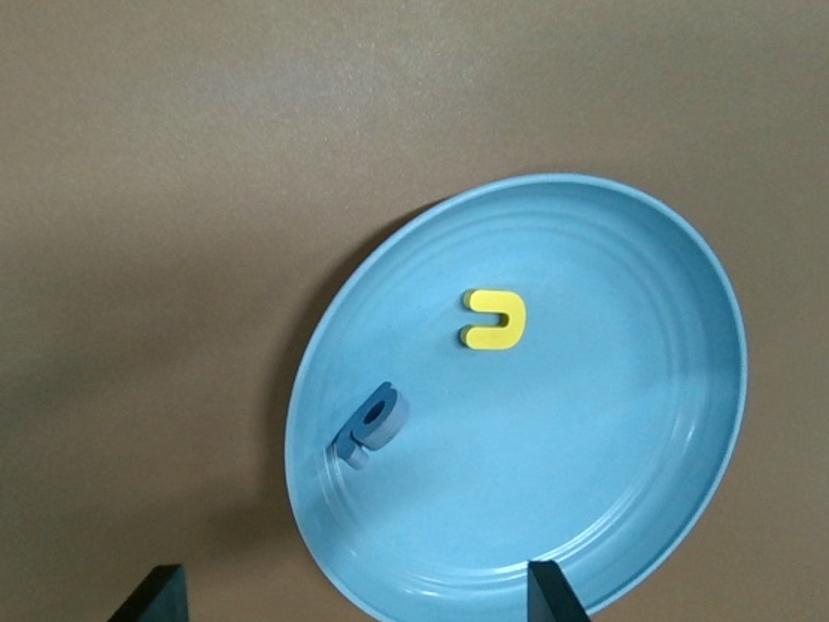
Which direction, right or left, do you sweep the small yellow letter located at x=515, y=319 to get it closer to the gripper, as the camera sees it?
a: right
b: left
b
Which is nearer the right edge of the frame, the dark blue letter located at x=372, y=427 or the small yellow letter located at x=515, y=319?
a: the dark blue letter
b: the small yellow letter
b
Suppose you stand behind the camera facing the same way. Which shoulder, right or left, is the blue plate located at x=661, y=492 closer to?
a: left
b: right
b
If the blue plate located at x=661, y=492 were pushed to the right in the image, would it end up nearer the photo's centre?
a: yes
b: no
b
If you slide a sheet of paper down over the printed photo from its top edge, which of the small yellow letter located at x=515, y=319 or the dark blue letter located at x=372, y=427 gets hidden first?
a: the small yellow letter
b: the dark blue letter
a
